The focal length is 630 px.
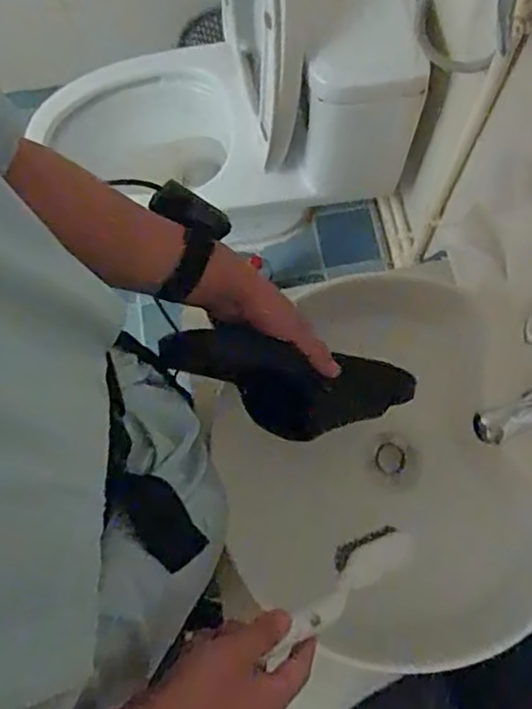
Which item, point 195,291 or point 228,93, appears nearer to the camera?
point 195,291

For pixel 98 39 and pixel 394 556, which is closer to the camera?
pixel 394 556

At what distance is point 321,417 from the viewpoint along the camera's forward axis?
0.637m

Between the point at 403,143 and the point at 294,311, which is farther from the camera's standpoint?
the point at 403,143

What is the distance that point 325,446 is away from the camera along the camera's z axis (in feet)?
2.563

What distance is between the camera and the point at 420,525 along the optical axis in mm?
719

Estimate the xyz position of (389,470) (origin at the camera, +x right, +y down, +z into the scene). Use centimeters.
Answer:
(14.7, 13.4, 75.8)

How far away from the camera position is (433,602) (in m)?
0.668

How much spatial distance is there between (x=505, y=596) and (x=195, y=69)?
1.046 meters

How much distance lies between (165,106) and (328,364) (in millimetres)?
904

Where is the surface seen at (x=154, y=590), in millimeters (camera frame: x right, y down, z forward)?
(-75, 158, 457)

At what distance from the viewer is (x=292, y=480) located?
30.23 inches

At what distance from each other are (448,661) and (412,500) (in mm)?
164

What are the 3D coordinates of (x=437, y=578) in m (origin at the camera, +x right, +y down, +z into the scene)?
(0.180, 0.231, 0.683)

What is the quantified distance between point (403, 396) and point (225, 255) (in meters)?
0.252

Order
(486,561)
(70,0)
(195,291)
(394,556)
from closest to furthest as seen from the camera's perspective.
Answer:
(195,291)
(394,556)
(486,561)
(70,0)

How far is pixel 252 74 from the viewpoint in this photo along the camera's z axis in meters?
1.171

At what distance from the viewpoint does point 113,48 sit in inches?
57.10

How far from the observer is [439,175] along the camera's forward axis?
101.2 centimetres

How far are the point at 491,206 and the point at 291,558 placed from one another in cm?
51.3

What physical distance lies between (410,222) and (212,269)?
0.780 meters

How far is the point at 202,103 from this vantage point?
1248 millimetres

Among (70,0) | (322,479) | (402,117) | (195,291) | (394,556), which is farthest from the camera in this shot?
(70,0)
